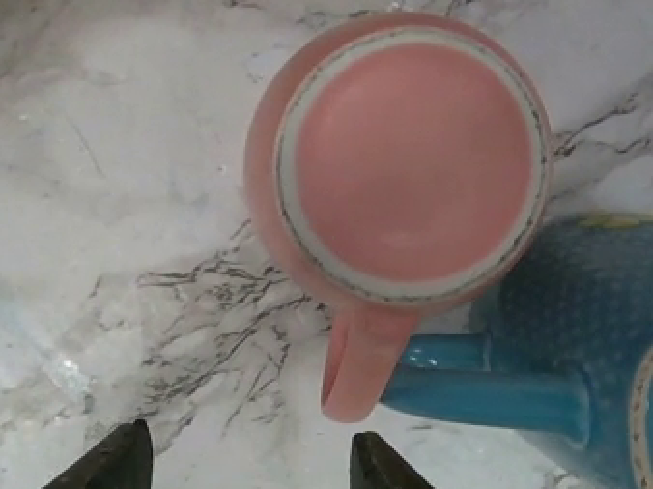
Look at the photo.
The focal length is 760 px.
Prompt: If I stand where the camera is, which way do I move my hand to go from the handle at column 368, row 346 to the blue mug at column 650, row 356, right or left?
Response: Right.

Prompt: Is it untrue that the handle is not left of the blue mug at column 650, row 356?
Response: Yes.

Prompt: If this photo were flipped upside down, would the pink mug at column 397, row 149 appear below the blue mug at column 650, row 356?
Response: Yes.

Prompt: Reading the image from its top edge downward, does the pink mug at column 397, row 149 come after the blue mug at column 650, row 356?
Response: No.

